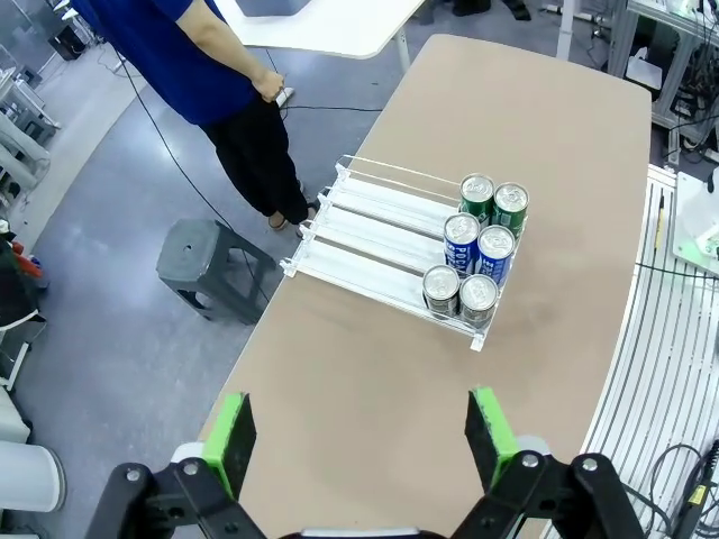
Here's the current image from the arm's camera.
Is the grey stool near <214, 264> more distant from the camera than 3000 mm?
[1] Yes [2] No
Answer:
2
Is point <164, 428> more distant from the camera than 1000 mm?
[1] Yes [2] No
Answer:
1
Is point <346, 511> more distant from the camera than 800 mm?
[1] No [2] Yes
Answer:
1
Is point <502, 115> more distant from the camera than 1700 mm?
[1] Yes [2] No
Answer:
2
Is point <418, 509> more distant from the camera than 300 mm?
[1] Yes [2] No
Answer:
1
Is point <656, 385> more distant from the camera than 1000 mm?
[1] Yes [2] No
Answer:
2
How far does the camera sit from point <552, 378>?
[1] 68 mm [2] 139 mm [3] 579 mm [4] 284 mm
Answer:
3
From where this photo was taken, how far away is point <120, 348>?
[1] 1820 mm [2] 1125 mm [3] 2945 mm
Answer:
1
